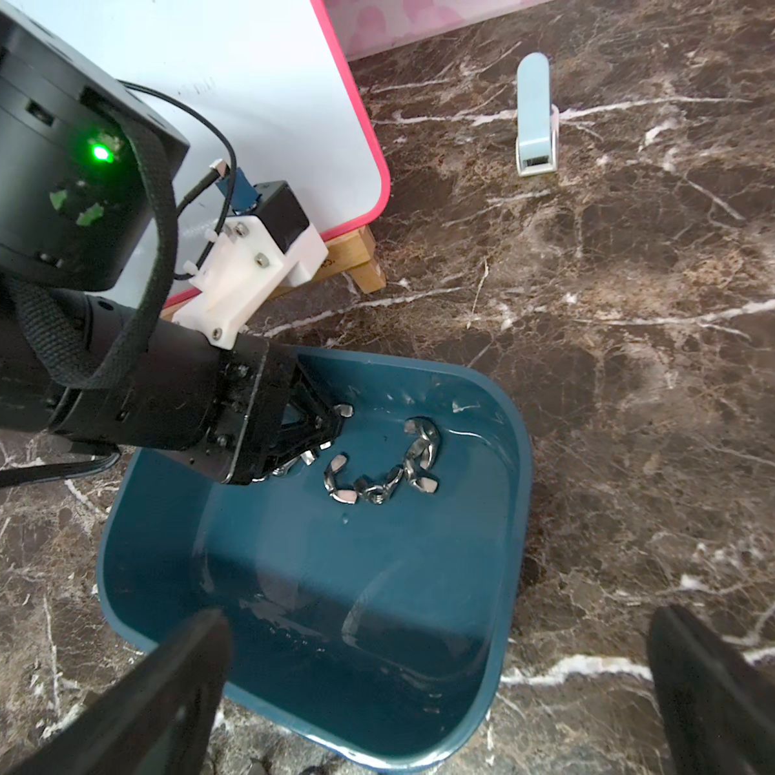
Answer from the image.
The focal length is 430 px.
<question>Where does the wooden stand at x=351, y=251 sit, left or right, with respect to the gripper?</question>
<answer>left</answer>
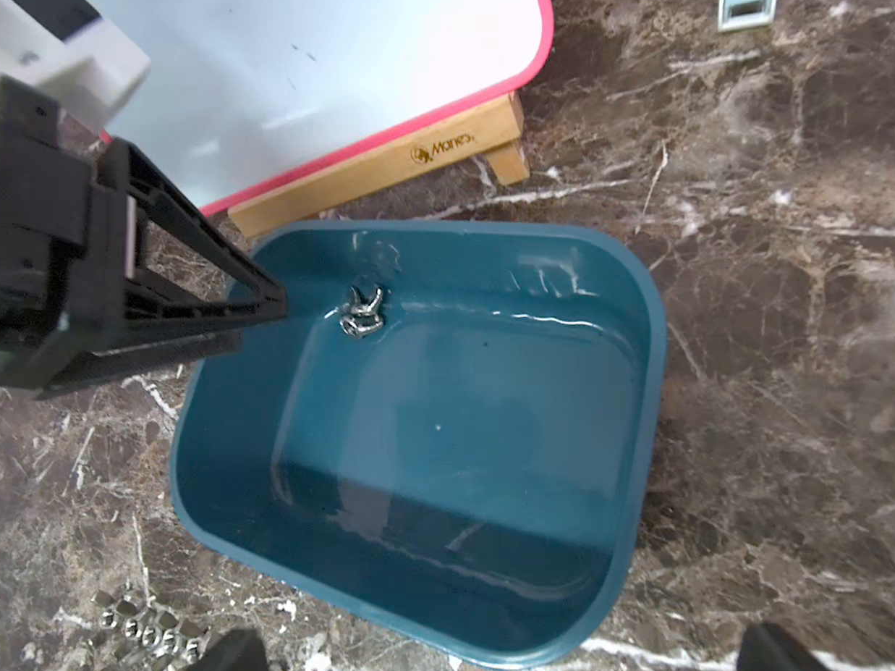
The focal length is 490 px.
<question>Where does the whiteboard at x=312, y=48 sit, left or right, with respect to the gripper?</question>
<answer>left</answer>
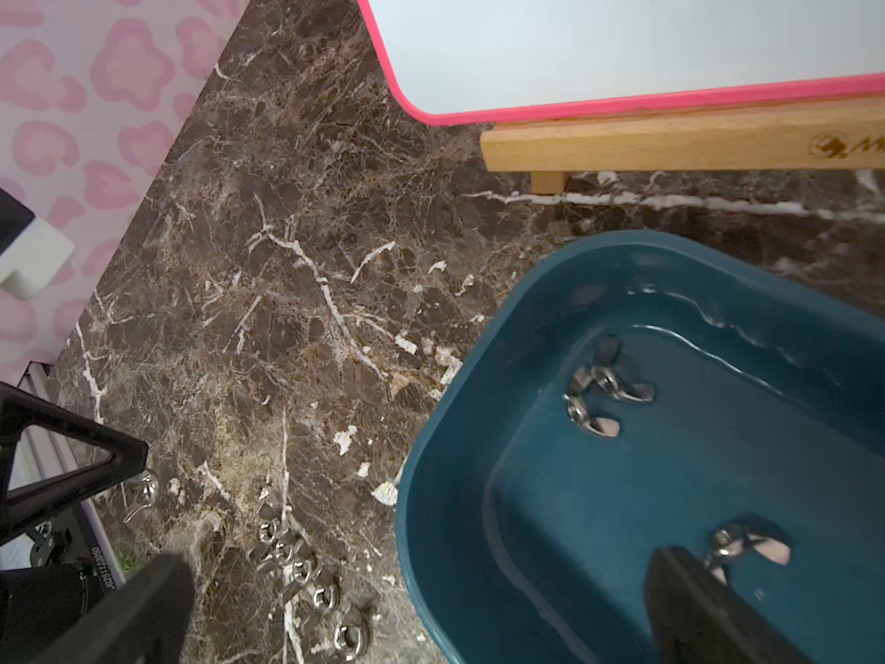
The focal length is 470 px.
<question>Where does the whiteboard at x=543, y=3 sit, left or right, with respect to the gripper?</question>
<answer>right</answer>
